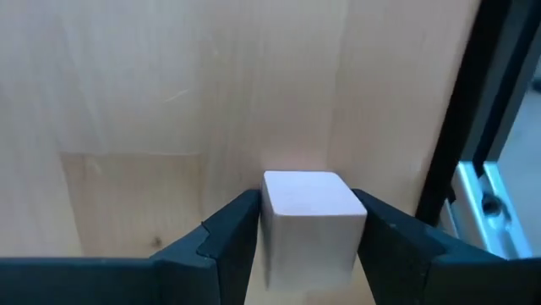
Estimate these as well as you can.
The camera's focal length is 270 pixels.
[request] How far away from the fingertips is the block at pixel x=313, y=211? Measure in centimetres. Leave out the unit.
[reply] 2.7
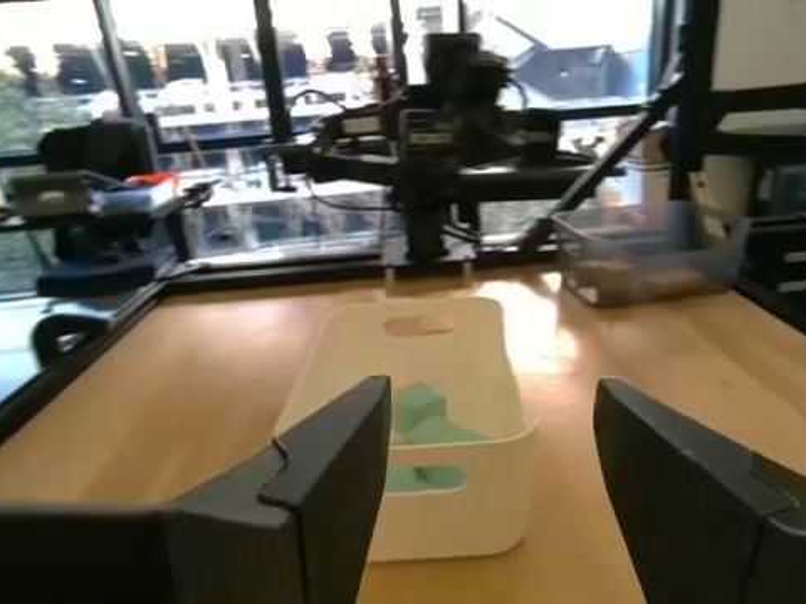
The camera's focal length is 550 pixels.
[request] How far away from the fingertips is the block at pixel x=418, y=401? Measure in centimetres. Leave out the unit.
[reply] 29.3
